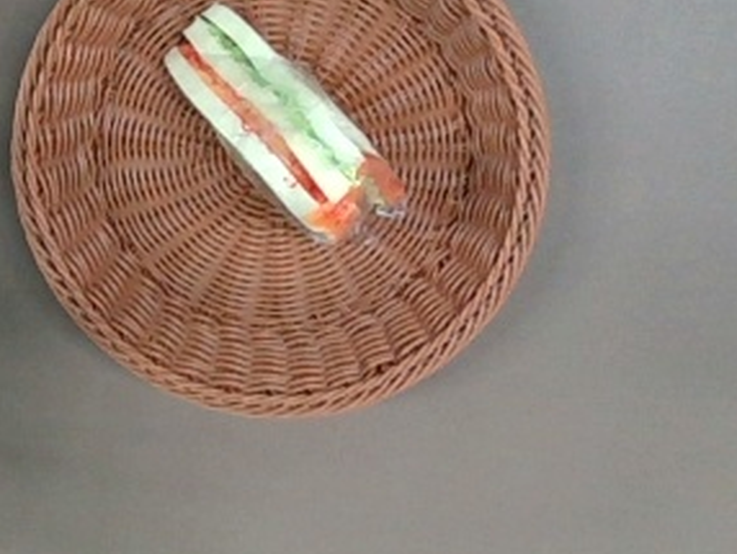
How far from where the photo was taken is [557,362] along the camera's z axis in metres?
0.639

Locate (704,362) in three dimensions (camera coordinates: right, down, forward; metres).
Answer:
(0.204, 0.052, 0.641)

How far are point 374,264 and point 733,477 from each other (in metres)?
0.270

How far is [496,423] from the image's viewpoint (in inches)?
25.60

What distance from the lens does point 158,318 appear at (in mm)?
593

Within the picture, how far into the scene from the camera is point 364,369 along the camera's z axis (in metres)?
0.586

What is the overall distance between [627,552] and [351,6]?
0.394 m

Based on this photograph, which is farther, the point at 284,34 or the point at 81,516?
the point at 81,516

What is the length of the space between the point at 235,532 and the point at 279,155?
29.9cm

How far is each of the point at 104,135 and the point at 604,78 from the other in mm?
291

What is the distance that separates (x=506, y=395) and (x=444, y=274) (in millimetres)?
104

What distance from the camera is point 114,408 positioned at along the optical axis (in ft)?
2.105

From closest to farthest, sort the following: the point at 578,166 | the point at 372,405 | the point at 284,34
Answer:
the point at 284,34, the point at 578,166, the point at 372,405

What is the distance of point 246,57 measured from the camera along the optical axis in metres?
0.517

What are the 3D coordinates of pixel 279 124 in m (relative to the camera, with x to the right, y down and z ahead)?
(-0.044, -0.075, 0.489)

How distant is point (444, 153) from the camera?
583 millimetres

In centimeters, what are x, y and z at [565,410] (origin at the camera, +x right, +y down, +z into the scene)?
(12.2, 8.4, 64.9)

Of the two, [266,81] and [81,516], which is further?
[81,516]

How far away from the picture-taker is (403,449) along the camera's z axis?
65.4 cm

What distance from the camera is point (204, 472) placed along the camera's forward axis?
656mm

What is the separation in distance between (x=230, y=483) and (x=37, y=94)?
0.285 meters

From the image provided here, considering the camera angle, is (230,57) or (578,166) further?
(578,166)

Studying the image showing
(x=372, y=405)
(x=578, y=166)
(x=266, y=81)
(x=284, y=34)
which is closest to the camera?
(x=266, y=81)
